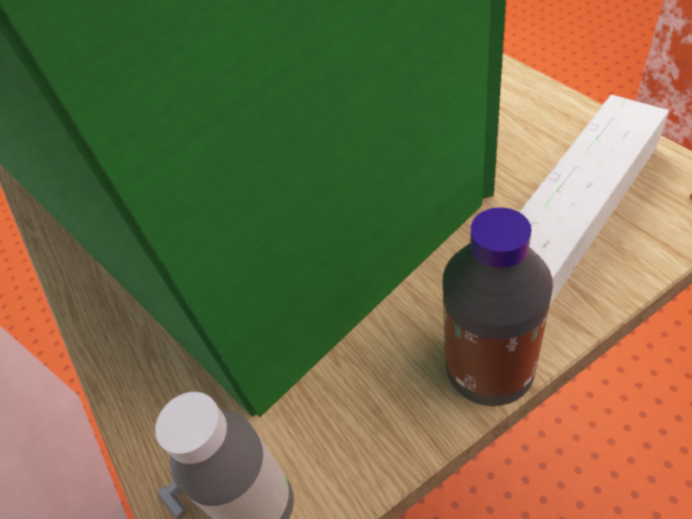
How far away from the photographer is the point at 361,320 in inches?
17.26

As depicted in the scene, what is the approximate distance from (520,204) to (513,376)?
187mm

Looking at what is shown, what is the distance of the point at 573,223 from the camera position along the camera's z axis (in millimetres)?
417

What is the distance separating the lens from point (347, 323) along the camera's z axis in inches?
16.75

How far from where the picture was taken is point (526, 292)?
0.302m

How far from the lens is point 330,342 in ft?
1.382

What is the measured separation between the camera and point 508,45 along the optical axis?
1.991 m

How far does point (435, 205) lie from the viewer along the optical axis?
0.434 metres

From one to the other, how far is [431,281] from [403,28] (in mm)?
203

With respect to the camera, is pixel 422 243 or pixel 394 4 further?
pixel 422 243

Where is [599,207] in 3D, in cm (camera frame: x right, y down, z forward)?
(18.5, -3.8, 42.3)

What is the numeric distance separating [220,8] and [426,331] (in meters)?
0.271

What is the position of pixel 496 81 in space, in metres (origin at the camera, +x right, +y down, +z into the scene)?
(0.106, -0.125, 0.408)

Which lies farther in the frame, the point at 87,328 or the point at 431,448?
the point at 87,328

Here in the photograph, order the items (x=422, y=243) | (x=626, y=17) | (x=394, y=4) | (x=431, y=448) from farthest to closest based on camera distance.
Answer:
(x=626, y=17) > (x=422, y=243) > (x=431, y=448) > (x=394, y=4)

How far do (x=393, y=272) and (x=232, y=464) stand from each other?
20.2 centimetres

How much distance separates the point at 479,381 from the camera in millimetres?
359

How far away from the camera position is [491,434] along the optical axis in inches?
15.02

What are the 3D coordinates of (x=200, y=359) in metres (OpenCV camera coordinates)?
(-0.102, 0.070, 0.407)

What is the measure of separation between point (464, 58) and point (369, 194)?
0.105m

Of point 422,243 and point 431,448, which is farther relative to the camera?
point 422,243

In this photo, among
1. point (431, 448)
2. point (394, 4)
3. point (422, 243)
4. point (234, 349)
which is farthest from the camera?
point (422, 243)

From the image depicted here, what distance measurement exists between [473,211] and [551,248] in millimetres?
96
